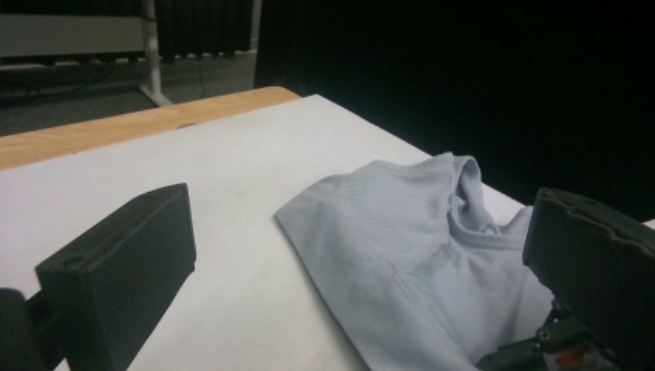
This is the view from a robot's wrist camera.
depth from camera for the garment @ (402, 249)
A rough figure will do. -> 32 centimeters.
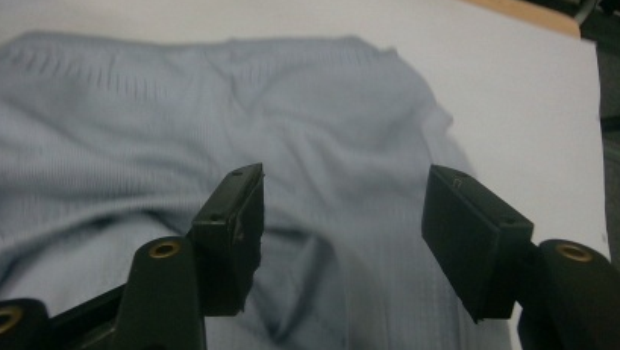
depth from camera for the cloth @ (179, 120)
A rough figure will do. -> 23 centimeters.
